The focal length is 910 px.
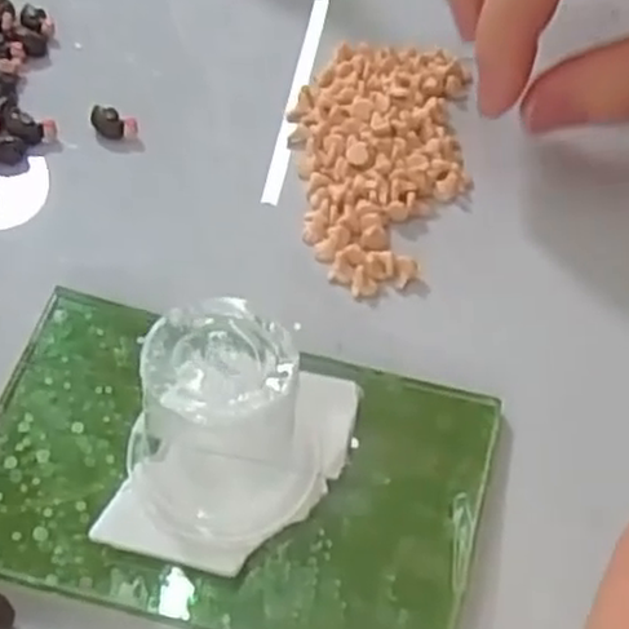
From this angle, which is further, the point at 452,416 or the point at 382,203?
the point at 382,203

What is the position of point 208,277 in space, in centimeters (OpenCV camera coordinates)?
(-2.7, -0.9, 22.6)

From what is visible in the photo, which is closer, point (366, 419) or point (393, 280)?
point (366, 419)

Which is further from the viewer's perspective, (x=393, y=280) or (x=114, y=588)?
(x=393, y=280)

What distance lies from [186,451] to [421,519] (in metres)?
0.049

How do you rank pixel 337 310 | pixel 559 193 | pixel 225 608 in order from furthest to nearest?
pixel 559 193 → pixel 337 310 → pixel 225 608

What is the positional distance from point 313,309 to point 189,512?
0.208ft

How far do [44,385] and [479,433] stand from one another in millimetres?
95

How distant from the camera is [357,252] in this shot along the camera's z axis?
0.225m

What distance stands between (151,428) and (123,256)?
0.191ft

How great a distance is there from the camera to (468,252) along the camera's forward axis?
0.764 feet

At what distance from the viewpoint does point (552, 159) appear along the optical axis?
0.252 metres

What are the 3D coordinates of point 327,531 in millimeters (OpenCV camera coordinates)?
(2, 43, 180)

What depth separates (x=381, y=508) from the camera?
0.604 feet

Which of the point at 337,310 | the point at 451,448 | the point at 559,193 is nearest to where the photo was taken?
the point at 451,448

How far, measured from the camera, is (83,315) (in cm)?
20.8

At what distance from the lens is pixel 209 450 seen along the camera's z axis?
0.185 metres

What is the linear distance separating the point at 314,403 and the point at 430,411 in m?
0.026

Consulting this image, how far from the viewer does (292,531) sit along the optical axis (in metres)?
0.179

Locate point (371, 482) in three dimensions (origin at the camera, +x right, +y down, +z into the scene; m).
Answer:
(0.011, 0.034, 0.188)

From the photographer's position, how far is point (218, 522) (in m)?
0.176

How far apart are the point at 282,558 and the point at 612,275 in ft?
0.368

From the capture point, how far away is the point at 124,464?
0.608 ft
